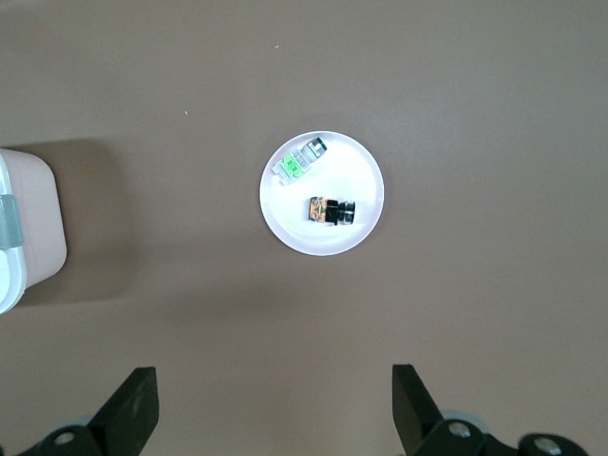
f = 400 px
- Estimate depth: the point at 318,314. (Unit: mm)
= 636
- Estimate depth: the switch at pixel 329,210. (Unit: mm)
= 589
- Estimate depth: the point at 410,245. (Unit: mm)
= 617
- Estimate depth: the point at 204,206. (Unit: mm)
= 621
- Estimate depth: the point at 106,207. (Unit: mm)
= 627
